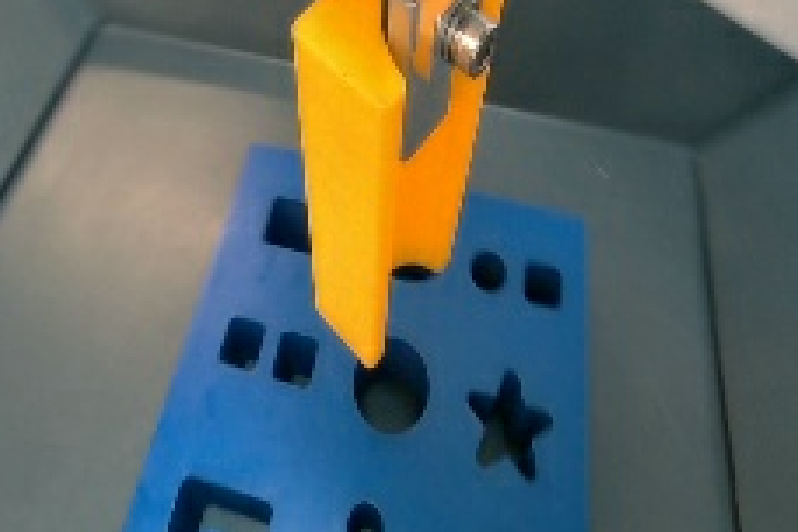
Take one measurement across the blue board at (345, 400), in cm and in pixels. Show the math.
True size ≈ 23.0 cm
Edges: (169, 400), (586, 400)
Size in the image = 586 - 169 = 417 px
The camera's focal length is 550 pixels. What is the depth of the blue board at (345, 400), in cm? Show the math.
Distance from the camera = focal length × true size / size in the image = 550 × 23.0 / 417 = 30.3 cm
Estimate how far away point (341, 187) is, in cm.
14.2
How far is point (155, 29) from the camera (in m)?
0.510
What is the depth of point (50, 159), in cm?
44.7
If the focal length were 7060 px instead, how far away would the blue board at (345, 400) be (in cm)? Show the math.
Distance from the camera = focal length × true size / size in the image = 7060 × 23.0 / 417 = 389.4 cm
